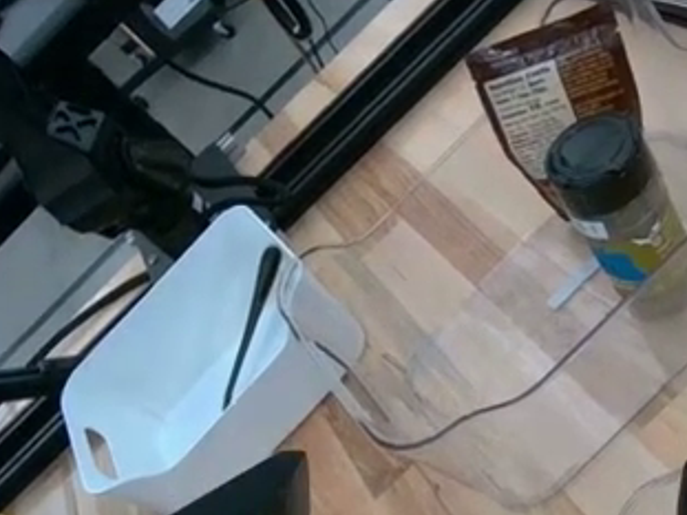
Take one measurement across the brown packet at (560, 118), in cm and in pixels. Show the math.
Actual span ~ 7.5 cm
Edges: (500, 141), (635, 91)
Span in the image = sqrt((635 - 500)**2 + (141 - 91)**2) = 144 px
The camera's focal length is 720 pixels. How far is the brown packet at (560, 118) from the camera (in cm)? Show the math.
Distance = focal length * actual span / span in the image = 720 * 7.5 / 144 = 37.5 cm
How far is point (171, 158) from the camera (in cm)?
57.1
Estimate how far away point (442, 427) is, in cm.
42.6
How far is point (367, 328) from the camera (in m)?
0.51
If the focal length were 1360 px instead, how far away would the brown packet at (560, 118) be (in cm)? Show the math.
Distance = focal length * actual span / span in the image = 1360 * 7.5 / 144 = 70.8 cm
